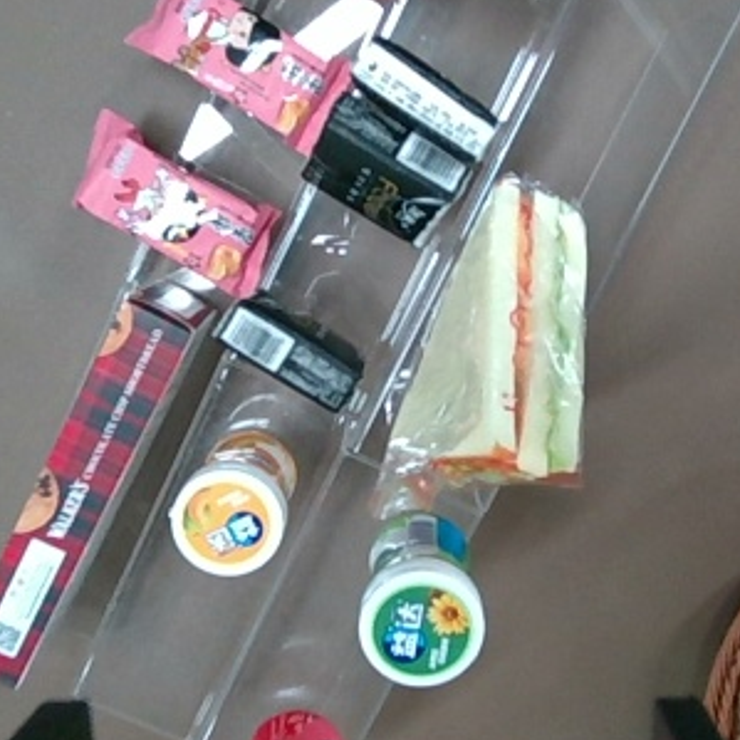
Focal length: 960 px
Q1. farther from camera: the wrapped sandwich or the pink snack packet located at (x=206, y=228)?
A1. the pink snack packet

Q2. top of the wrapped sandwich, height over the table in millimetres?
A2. ~261 mm

